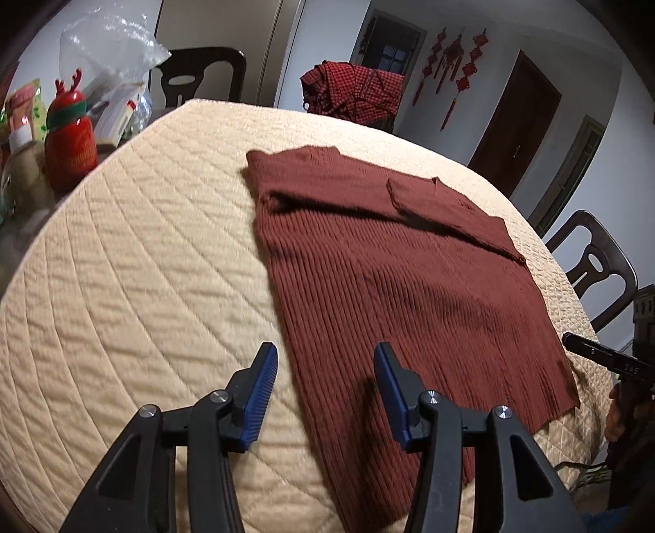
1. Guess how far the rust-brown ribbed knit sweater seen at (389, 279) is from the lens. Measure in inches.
6.8 inches
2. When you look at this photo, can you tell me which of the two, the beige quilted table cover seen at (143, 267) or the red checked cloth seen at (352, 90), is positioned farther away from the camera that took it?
The red checked cloth
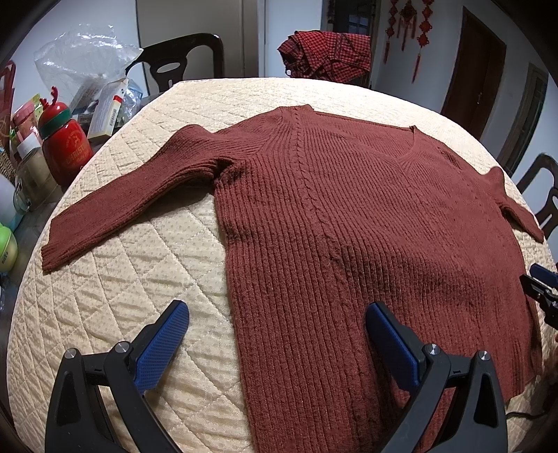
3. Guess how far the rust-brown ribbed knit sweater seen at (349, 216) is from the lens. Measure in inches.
6.1 inches
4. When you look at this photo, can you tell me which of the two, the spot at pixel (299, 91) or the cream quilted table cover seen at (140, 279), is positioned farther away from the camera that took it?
The spot at pixel (299, 91)
